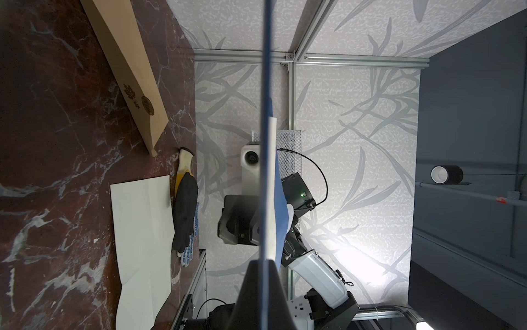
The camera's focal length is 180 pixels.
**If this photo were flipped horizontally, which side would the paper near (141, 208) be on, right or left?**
Right

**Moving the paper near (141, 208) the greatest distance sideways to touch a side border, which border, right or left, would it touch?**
Right

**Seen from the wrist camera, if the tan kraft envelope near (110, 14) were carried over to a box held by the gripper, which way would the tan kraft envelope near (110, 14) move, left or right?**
Right

